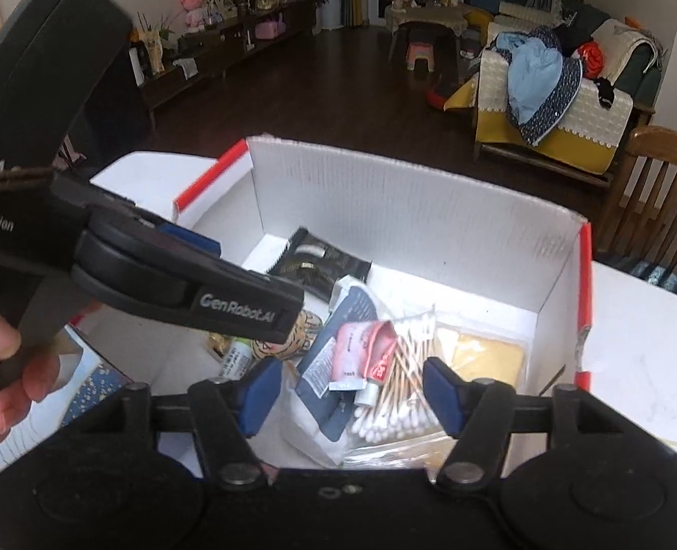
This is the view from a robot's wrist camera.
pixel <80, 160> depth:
197 centimetres
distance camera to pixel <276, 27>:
310 centimetres
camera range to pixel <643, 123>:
117 centimetres
